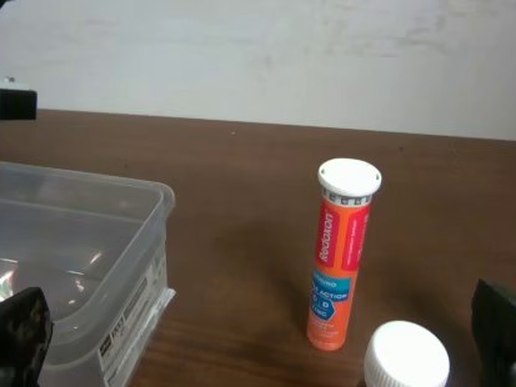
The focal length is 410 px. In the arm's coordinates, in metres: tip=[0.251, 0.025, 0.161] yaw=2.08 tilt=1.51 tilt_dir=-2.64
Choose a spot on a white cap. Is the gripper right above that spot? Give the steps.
White cap: pixel (405, 355)
Spot straight below the gripper: below the image
Error right in the image ≈ 0.060 m
Error up in the image ≈ 0.032 m
Image right, in the arm's axes = (cos(yaw), sin(yaw)) = (cos(2.08), sin(2.08)) = (-0.487, 0.873)
Image up, in the arm's axes = (-sin(yaw), cos(yaw)) = (-0.873, -0.487)
Move = error right · image right + error up · image up = 0.060 · (-0.487, 0.873) + 0.032 · (-0.873, -0.487) = (-0.057, 0.037) m
Goal = tip + move = (0.251, 0.025) + (-0.057, 0.037) = (0.194, 0.062) m
Distance to move = √((-0.057)² + 0.037²) = 0.068 m
Lined up (within 0.02 m)? 0.068 ≥ 0.02, so no
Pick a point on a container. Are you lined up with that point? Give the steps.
Container: pixel (350, 179)
Spot straight below the gripper: below the image
Error right in the image ≈ 0.057 m
Error up in the image ≈ 0.122 m
Image right, in the arm's axes = (cos(yaw), sin(yaw)) = (cos(2.08), sin(2.08)) = (-0.487, 0.873)
Image up, in the arm's axes = (-sin(yaw), cos(yaw)) = (-0.873, -0.487)
Move = error right · image right + error up · image up = 0.057 · (-0.487, 0.873) + 0.122 · (-0.873, -0.487) = (-0.134, -0.010) m
Goal = tip + move = (0.251, 0.025) + (-0.134, -0.010) = (0.117, 0.015) m
Distance to move = √((-0.134)² + (-0.010)²) = 0.134 m
Lined up (within 0.02 m)? 0.134 ≥ 0.02, so no
